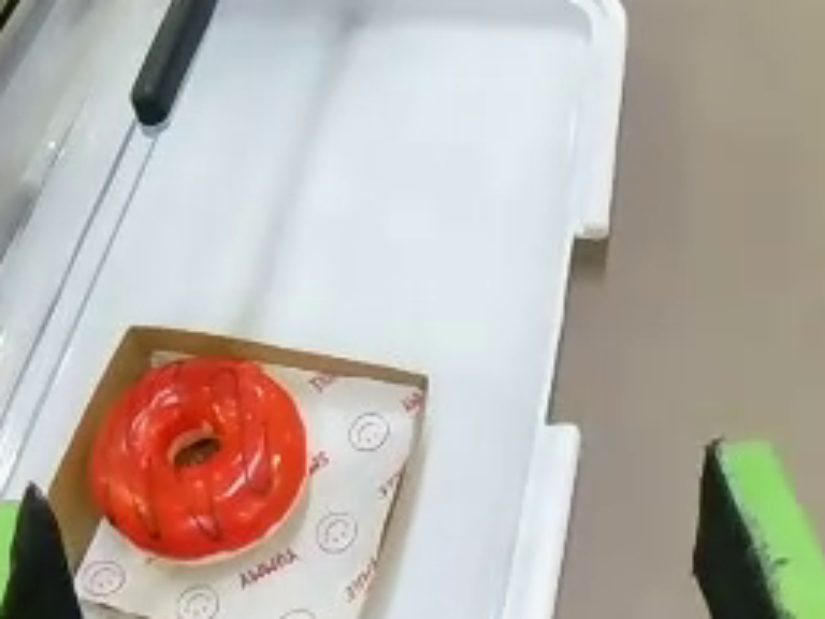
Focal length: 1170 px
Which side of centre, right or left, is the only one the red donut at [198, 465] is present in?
left
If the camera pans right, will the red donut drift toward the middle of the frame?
no
